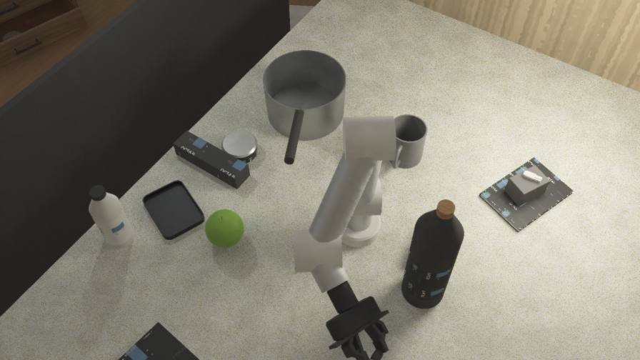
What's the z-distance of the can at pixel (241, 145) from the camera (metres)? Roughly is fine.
1.5 m
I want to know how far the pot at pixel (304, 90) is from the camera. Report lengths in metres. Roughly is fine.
1.6 m
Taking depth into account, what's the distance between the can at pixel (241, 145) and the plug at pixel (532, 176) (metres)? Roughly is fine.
0.7 m
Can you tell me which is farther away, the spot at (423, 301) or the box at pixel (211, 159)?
The box at pixel (211, 159)
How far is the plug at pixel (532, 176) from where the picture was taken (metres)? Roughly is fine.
1.4 m
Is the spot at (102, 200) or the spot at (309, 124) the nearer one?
The spot at (102, 200)
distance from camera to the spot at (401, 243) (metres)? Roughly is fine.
1.4 m
